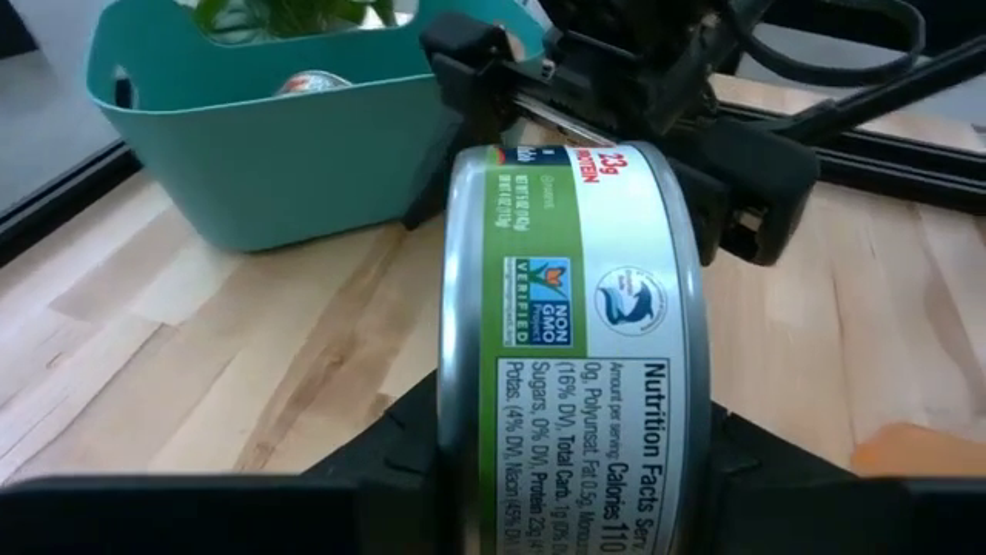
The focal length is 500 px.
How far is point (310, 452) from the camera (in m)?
0.256
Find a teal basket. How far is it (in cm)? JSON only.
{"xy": [282, 170], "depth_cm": 29.4}
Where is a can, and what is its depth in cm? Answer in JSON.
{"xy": [573, 352], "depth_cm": 6.0}
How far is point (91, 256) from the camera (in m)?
0.337
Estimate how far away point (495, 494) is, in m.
0.061
